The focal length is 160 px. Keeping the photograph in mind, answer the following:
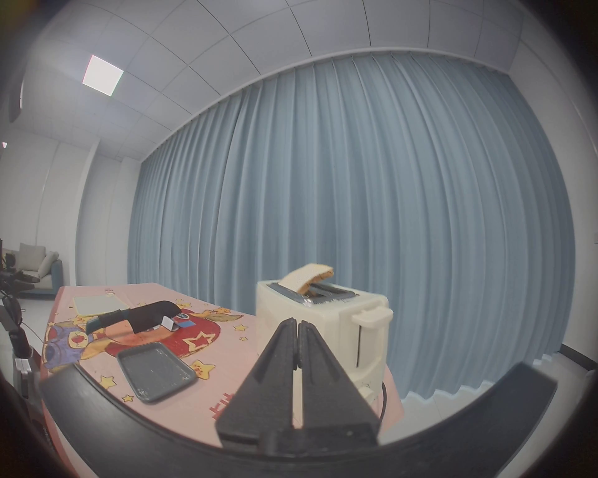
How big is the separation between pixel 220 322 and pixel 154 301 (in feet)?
1.106

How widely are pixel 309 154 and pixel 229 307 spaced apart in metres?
1.272

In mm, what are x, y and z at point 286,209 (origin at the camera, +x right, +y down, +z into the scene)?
(-82, -193, 1025)

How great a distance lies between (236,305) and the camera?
110.1cm

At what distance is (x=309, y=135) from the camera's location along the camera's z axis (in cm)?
103.2

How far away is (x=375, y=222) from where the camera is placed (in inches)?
33.22

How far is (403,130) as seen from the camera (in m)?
0.781

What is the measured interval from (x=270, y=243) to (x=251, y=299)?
44.7 cm

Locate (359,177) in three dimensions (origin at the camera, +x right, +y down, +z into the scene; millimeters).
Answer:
(357, -367, 891)

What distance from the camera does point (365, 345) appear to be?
0.158 m

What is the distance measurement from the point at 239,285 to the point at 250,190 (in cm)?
71.8

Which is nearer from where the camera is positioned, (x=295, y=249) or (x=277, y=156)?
(x=295, y=249)

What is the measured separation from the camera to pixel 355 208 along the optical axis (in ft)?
2.849

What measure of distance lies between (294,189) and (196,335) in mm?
931

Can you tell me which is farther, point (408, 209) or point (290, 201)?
point (290, 201)

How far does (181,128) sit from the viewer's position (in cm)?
191.1

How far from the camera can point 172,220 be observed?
5.219ft

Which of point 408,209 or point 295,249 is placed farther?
point 295,249

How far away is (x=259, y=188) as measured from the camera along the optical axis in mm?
1154

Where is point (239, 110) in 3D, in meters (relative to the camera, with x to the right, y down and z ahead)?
(-0.635, -1.382, 1.384)

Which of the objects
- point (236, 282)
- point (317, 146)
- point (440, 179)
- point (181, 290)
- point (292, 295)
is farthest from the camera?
point (181, 290)

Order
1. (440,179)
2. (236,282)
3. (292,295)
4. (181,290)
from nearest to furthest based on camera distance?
(292,295) < (440,179) < (236,282) < (181,290)

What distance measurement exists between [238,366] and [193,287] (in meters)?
1.418
